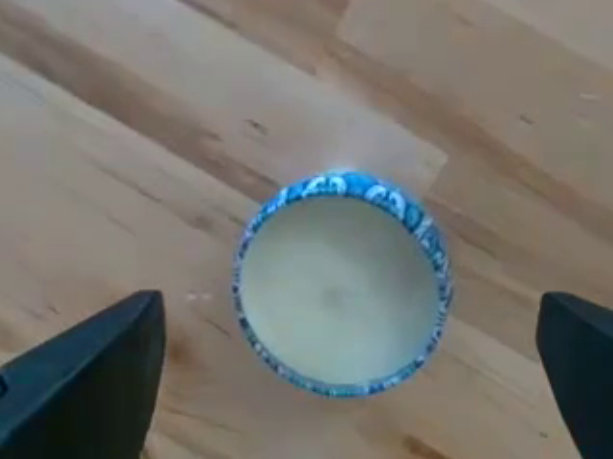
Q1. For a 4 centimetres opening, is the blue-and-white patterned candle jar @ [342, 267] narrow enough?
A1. no

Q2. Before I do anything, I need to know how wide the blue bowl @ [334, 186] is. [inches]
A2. about 2.4 inches

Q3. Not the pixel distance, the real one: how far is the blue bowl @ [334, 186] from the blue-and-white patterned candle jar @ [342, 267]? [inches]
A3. about 0.9 inches

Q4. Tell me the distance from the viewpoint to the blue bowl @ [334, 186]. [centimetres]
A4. about 17.0 centimetres

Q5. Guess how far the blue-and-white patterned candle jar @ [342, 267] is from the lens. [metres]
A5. about 0.173 metres

